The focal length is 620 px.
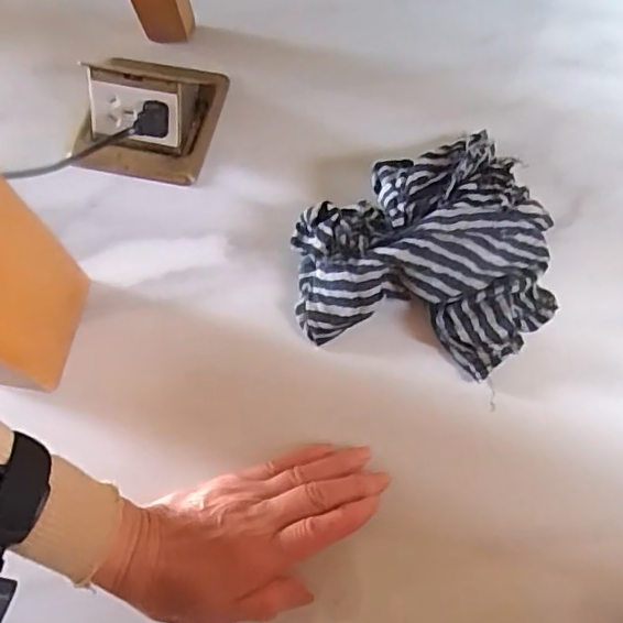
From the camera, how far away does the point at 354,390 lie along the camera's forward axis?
43.4 centimetres

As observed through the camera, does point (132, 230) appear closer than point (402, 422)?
No

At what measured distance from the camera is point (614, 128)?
504 mm

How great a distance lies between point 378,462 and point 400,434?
2.5cm

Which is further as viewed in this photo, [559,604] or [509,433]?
[509,433]

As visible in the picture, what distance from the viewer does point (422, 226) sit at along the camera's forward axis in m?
0.426

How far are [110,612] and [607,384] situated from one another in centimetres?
36.2

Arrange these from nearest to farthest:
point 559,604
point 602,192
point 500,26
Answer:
point 559,604, point 602,192, point 500,26

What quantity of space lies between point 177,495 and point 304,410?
0.100 m

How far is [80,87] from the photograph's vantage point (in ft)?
1.747

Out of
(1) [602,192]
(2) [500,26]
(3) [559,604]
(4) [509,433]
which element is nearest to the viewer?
(3) [559,604]

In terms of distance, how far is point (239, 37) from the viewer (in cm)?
53.9

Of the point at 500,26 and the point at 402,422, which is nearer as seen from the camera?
the point at 402,422

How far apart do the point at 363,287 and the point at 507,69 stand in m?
0.256

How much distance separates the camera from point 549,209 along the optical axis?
474 mm

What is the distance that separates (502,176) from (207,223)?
22.6 cm

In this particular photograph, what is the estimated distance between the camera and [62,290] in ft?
1.403

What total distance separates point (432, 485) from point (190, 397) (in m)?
0.174

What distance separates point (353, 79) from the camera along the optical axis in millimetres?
536

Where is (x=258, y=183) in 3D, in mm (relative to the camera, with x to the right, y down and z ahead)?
(-43, -103, 498)

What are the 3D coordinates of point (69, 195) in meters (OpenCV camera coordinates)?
(-0.195, -0.094, 0.501)

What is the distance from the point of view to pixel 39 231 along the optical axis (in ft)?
1.294

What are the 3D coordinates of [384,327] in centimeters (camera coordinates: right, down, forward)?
(5.3, 1.2, 45.1)
